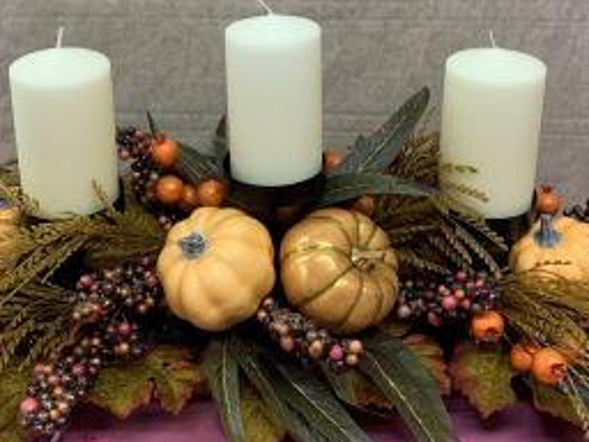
Q1. Now find how far the white pillar candle @ [274, 100] is from the dried leaf @ [148, 383]. Use cm.
A1. about 21.2 cm

Q2. How far does the white pillar candle @ [274, 100] lie from the point of view of this shot? Use cm.
A2. about 105.3 cm

Q3. the depth at the dried leaf @ [148, 383]? Use cm.
A3. about 104.8 cm

Q4. Judging from the image, how far is the spot at pixel [350, 263] from the green leaf @ [424, 420]? Use cm.
A4. about 11.8 cm

